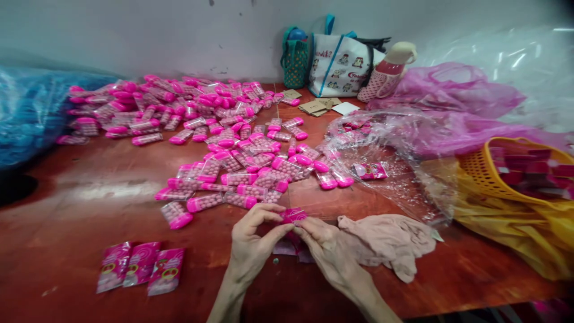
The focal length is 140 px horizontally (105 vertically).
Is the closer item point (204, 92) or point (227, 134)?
point (227, 134)

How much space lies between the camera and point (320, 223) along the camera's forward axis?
0.23 metres

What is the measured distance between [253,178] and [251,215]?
13.7 centimetres

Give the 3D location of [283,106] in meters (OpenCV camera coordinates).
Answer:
(-0.023, -0.269, 0.531)

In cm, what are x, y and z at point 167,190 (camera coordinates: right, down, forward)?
(-27.2, 8.9, 31.2)

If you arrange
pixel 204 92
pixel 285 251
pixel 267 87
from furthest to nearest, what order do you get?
pixel 267 87 > pixel 204 92 > pixel 285 251

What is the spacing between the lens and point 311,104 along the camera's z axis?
524 mm

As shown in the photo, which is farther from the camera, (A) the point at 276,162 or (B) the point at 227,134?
(B) the point at 227,134

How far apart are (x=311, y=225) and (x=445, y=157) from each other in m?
0.31

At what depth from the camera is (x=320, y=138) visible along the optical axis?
43.8 cm

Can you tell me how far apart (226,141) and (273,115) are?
22.6cm

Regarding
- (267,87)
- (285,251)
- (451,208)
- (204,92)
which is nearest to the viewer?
(285,251)

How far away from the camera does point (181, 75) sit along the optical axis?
565 millimetres

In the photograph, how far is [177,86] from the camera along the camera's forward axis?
0.44 meters

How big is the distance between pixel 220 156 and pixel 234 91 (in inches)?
14.91

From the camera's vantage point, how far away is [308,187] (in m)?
0.34

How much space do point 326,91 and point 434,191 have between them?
541 millimetres

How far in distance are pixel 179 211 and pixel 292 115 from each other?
1.570ft

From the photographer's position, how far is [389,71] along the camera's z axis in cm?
43.8

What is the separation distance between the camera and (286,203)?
31.3cm

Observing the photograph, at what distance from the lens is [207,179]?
0.34 meters

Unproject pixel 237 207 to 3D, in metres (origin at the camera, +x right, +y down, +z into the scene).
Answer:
(-0.115, 0.136, 0.304)

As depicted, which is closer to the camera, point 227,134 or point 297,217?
point 297,217
